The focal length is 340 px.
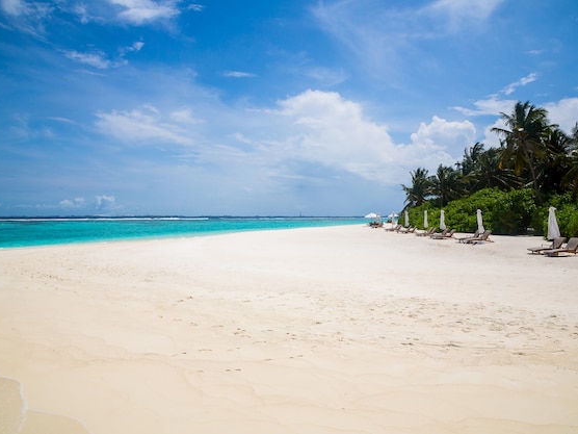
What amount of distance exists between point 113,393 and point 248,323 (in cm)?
223

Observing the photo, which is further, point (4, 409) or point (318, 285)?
point (318, 285)

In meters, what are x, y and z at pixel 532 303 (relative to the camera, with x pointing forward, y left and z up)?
(6.12, -4.31, -1.53)

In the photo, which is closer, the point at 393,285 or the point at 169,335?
the point at 169,335

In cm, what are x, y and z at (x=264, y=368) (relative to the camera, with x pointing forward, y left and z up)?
(333, 24, -150)

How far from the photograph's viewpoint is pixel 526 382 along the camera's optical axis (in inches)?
122

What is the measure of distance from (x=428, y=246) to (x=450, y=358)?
610 inches

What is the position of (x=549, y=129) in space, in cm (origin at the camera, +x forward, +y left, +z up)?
(3125, -2347, 787)

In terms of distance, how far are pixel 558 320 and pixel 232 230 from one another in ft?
139

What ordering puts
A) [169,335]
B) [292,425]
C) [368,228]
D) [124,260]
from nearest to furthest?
[292,425]
[169,335]
[124,260]
[368,228]

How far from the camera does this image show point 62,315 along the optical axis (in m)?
5.16

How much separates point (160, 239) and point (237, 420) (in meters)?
24.3

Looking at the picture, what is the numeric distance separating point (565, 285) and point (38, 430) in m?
9.53

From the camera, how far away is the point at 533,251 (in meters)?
13.5

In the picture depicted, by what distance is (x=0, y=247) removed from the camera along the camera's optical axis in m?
19.6

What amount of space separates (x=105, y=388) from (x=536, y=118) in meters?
38.1

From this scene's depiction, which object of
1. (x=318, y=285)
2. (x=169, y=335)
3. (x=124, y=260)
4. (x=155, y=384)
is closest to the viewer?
(x=155, y=384)

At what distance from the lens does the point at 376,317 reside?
16.9 ft

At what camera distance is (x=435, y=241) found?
2049cm

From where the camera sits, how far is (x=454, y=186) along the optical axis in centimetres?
4544

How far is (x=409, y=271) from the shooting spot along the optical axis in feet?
32.4

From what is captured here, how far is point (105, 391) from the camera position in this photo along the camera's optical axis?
9.34 feet

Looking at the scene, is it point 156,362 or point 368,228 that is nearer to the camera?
point 156,362
